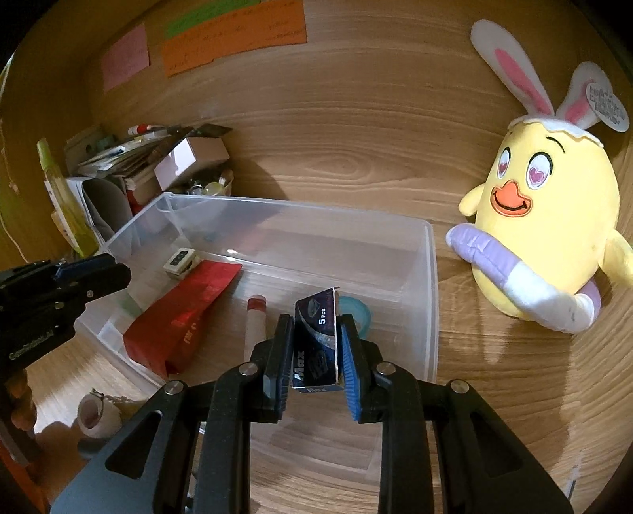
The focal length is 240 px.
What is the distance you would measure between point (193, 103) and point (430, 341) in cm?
36.2

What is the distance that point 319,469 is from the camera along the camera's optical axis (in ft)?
0.359

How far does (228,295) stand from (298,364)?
0.431ft

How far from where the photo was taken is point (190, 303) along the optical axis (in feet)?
0.615

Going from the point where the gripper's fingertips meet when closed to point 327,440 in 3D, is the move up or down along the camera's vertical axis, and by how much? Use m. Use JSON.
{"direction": "down", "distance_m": 0.075}

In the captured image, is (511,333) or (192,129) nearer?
(511,333)

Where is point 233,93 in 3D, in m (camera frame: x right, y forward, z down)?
(-0.096, 0.234, -0.206)

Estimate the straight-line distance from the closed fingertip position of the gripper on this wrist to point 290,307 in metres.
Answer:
0.077

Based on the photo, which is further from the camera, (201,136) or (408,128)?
(201,136)

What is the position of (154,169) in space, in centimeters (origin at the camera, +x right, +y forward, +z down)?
(-19.8, 24.5, -11.8)

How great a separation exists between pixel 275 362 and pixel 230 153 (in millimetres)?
297

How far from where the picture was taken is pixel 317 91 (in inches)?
8.46

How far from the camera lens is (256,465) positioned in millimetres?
111

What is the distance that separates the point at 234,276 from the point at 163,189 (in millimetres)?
157

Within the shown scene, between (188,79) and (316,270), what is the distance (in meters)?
0.301

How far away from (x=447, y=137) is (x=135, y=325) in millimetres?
347

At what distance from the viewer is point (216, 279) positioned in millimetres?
217

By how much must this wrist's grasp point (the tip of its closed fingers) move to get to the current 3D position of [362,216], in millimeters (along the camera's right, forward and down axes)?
(35, 40, -69)

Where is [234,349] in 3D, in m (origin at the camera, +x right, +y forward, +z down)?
(-0.060, 0.175, 0.067)

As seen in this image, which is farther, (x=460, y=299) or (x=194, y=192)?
(x=194, y=192)

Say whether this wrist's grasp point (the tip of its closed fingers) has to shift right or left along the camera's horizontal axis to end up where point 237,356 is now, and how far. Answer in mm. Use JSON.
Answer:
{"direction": "left", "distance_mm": 57}

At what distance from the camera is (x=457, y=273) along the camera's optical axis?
0.716 feet

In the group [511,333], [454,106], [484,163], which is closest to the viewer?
[511,333]

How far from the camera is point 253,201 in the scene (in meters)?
0.189

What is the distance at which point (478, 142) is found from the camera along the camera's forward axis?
0.194 meters

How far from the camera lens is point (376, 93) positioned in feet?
0.657

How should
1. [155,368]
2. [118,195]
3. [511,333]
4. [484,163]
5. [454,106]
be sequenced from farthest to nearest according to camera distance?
[118,195] → [484,163] → [454,106] → [511,333] → [155,368]
